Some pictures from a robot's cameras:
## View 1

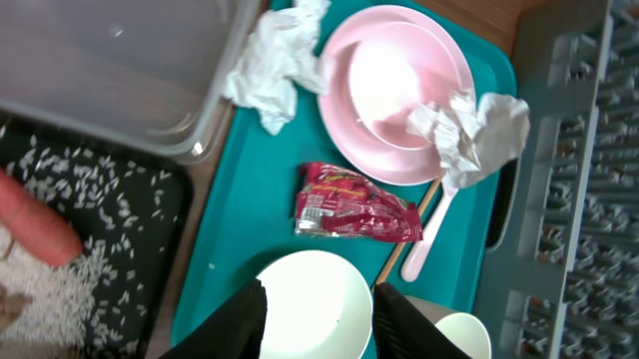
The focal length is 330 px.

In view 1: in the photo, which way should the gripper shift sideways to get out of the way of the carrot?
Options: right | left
right
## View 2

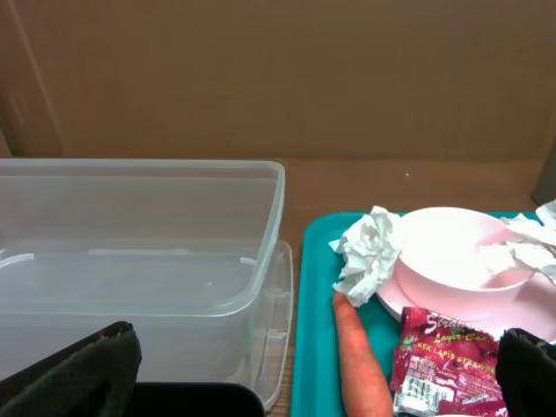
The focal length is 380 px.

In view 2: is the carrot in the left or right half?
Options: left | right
right
